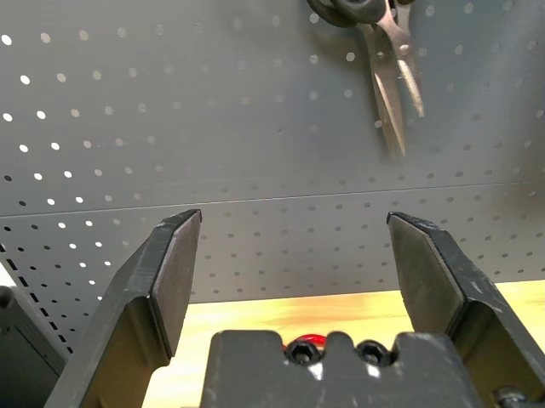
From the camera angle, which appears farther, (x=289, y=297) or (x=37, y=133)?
(x=289, y=297)

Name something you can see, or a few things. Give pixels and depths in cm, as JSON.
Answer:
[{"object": "pegboard", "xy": [214, 127], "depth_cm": 23.7}]

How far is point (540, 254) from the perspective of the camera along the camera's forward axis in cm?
31.3

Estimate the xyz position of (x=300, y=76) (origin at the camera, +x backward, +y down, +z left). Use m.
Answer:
(-0.219, -0.083, -0.019)

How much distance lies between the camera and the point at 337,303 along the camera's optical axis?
0.329 metres

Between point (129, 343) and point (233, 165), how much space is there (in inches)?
7.29

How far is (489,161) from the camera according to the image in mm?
260

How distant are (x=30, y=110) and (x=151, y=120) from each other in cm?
8.0

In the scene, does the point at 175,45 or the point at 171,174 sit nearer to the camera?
the point at 175,45

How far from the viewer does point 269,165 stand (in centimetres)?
25.4

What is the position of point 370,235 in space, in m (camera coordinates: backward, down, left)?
(-0.294, 0.029, -0.087)

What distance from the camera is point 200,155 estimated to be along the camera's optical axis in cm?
24.8

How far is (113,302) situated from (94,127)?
0.630ft

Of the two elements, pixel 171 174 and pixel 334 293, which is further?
pixel 334 293

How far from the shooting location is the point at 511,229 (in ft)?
0.975

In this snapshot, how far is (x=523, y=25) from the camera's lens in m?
0.209

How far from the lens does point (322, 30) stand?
0.205 m

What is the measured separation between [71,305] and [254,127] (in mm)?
259
